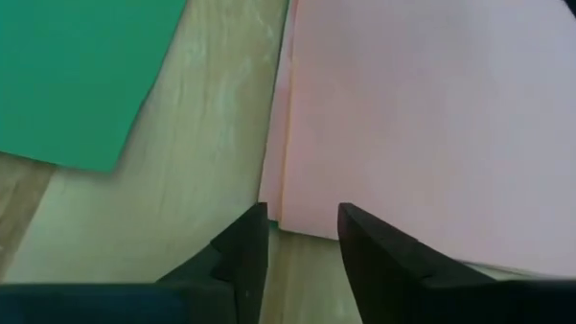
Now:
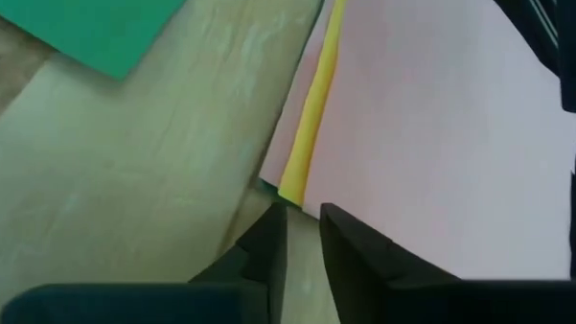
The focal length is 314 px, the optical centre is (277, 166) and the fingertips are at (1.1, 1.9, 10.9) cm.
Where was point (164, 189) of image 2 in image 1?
[171, 252]
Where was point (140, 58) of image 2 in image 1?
[125, 146]
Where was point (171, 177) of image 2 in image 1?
[174, 242]
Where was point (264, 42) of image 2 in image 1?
[235, 91]
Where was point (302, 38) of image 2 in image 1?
[272, 74]
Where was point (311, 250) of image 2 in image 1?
[335, 272]
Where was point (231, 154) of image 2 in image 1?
[228, 204]
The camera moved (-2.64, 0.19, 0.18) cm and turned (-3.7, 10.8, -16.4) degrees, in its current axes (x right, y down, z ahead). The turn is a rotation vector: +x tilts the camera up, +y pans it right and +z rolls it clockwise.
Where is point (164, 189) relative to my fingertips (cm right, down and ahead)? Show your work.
In image 1: (171, 252)
Lens distortion: small
With the camera's turn undone = (171, 252) rotated by (3.7, -10.8, 16.4) degrees = (83, 193)
Parallax in x = 83 − 164 = -81 px
Pixels from centre = 83 − 277 = -194 px
Depth = (focal length × move right − pixels from centre × move ahead) ÷ parallax = (314 × (-2.64) − (-194) × 0.18) ÷ (-81) = (-828.96 − (-34.92)) ÷ (-81) = -794.04 ÷ (-81) = 9.8 cm
Right of the camera = (x − centre x) × depth ÷ focal length = (164 − 277) × 9.8 ÷ 314 = -3.5 cm
Down from the camera = (y − centre y) × depth ÷ focal length = (189 − 166) × 9.8 ÷ 314 = 0.7 cm
From the fingertips = (right, down, depth) − fingertips = (-3.5, 0.7, 9.8) − (1.1, 1.9, 10.9) = (-4.6, -1.2, -1.1) cm
Between the fingers? maybe
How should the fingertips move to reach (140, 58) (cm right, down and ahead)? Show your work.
In image 1: (125, 146)
Lens distortion: small
With the camera's turn undone = (125, 146) rotated by (3.7, -10.8, 16.4) degrees = (59, 65)
Parallax in x = 59 − 140 = -81 px
Pixels from centre = 59 − 277 = -218 px
Depth = (focal length × move right − pixels from centre × move ahead) ÷ parallax = (314 × (-2.64) − (-218) × 0.18) ÷ (-81) = (-828.96 − (-39.24)) ÷ (-81) = -789.72 ÷ (-81) = 9.7 cm
Right of the camera = (x − centre x) × depth ÷ focal length = (140 − 277) × 9.7 ÷ 314 = -4.2 cm
Down from the camera = (y − centre y) × depth ÷ focal length = (58 − 166) × 9.7 ÷ 314 = -3.3 cm
From the fingertips = (right, down, depth) − fingertips = (-4.2, -3.3, 9.7) − (1.1, 1.9, 10.9) = (-5.3, -5.2, -1.2) cm
Between the fingers? no
